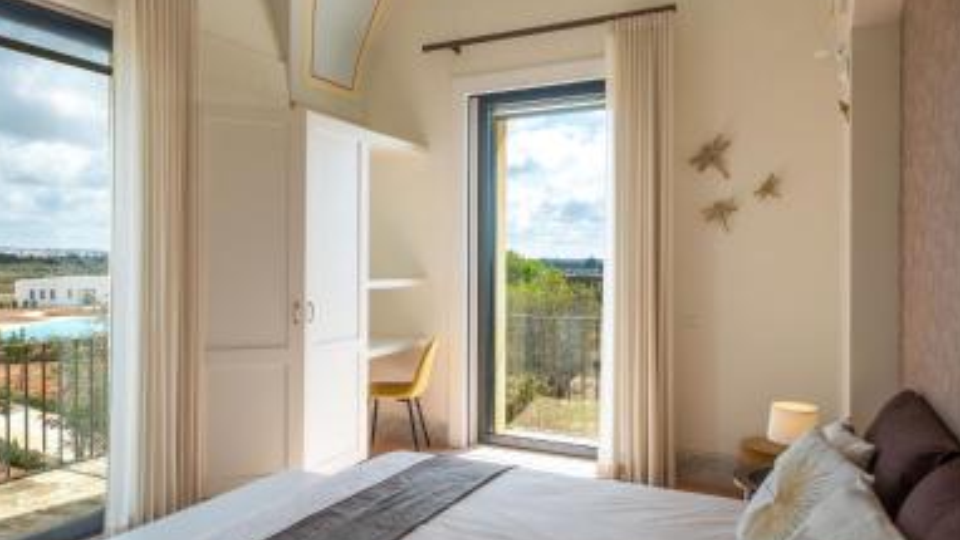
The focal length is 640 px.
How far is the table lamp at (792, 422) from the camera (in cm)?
293.8
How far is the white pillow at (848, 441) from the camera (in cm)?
167.4
